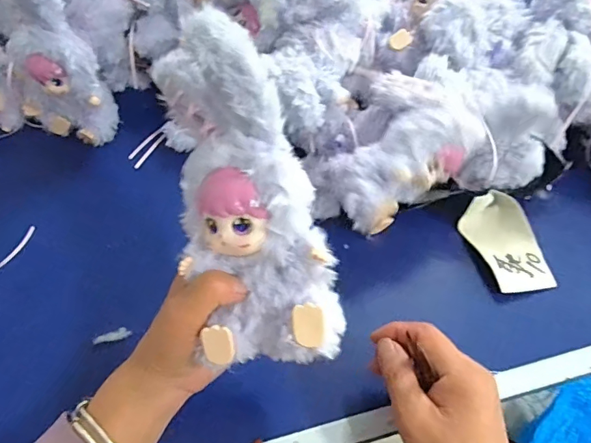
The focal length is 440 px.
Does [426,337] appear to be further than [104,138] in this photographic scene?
No

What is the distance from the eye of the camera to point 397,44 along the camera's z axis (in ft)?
1.718

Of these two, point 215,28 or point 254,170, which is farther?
point 254,170

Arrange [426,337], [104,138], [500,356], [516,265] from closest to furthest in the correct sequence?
[426,337] < [500,356] < [516,265] < [104,138]

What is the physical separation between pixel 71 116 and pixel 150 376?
0.369 meters

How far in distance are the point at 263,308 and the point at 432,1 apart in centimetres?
43.7

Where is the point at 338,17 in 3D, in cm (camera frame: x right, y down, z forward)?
(4.3, -21.3, 46.5)

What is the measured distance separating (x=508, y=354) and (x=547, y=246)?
0.136 metres

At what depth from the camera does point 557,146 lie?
532 mm

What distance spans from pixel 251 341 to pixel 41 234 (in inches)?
11.94

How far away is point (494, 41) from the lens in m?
0.518

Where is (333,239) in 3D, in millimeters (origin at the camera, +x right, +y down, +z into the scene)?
(37, 19, 471)

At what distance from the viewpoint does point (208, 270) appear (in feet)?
0.933

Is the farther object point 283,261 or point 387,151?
point 387,151

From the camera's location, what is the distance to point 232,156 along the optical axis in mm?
270

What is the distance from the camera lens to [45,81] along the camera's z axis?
0.472 metres

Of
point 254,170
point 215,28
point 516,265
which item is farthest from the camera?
point 516,265

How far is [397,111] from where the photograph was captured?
449 mm

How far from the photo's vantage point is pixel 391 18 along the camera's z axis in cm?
53.2

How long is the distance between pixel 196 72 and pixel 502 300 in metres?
0.347

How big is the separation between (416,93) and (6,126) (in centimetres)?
50.1

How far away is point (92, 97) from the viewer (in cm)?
48.3

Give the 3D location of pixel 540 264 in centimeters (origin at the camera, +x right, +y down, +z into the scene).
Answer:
(23.8, 4.2, 47.2)
